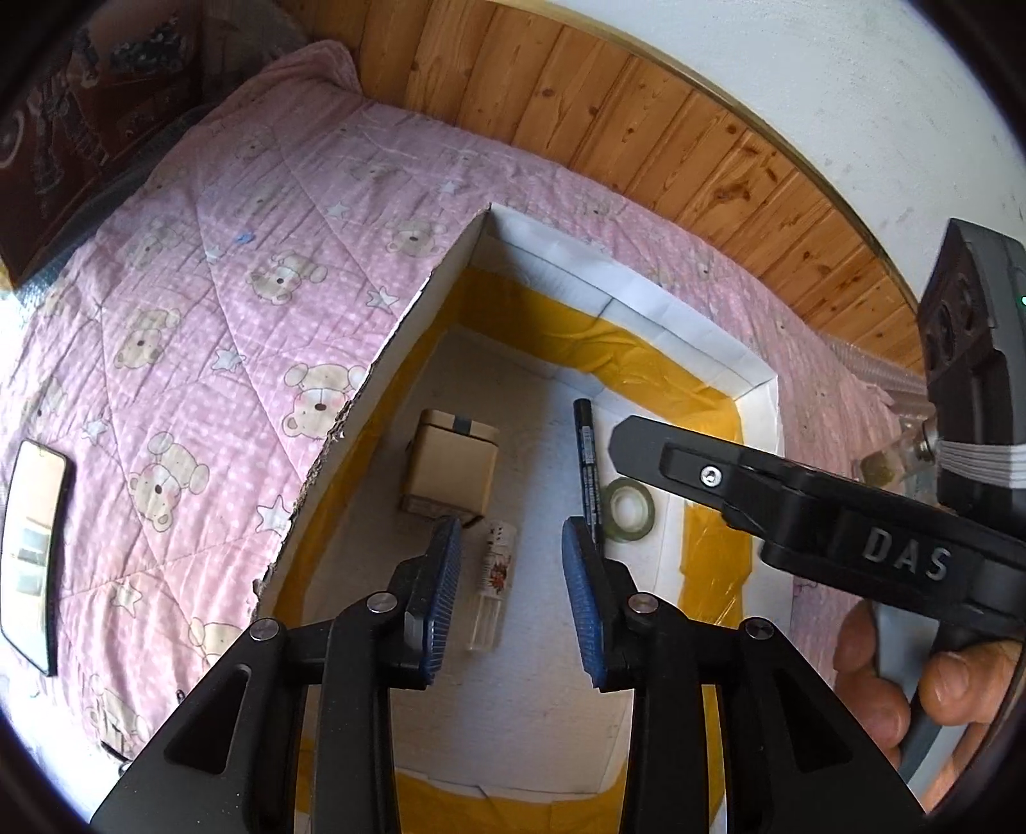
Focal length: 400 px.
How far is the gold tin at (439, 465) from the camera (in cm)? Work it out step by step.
True size: about 4.6 cm
Endpoints: (408, 459), (493, 476)
Apparent size = sqrt((493 - 408)^2 + (476 - 459)^2) = 87 px
Depth = focal length * true size / apparent size = 400 * 4.6 / 87 = 21.1 cm
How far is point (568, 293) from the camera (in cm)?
23.1
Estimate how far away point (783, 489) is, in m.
0.062
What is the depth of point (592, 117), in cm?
40.7
